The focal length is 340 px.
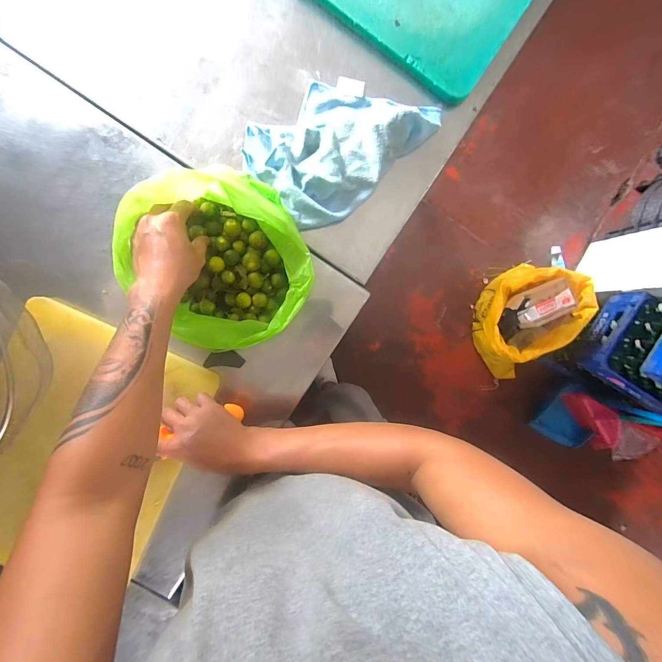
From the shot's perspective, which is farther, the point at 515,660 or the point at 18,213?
the point at 18,213

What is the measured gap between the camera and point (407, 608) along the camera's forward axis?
19.7 centimetres

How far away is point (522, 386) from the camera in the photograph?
4.610 feet

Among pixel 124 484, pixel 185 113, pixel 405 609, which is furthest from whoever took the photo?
pixel 185 113

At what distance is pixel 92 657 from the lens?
0.648 feet

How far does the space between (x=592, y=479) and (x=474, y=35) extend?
168.7 centimetres

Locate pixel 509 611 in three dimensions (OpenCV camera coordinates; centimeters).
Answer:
(9.9, 15.6, 19.0)

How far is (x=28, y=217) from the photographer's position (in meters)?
0.509

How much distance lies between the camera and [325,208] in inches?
20.65

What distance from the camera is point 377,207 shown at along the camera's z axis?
1.793ft

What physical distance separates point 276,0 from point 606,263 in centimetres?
153.1

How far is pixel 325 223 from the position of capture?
0.537 m

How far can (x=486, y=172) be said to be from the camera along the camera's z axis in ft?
4.484

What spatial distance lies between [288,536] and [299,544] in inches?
0.64

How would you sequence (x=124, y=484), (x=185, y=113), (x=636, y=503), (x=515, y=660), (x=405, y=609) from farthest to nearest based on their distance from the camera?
(x=636, y=503) > (x=185, y=113) > (x=124, y=484) > (x=405, y=609) > (x=515, y=660)

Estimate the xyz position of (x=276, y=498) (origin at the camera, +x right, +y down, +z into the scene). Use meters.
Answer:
(-0.062, 0.190, 0.385)

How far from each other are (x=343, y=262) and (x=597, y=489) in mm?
1643

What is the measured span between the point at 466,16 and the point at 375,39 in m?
0.139

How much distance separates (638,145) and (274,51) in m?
1.567

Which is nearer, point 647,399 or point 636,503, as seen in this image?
point 647,399

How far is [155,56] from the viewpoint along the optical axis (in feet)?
1.701

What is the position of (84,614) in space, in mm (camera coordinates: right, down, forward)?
(-156, 180, 211)

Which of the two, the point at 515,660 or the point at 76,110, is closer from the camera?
the point at 515,660
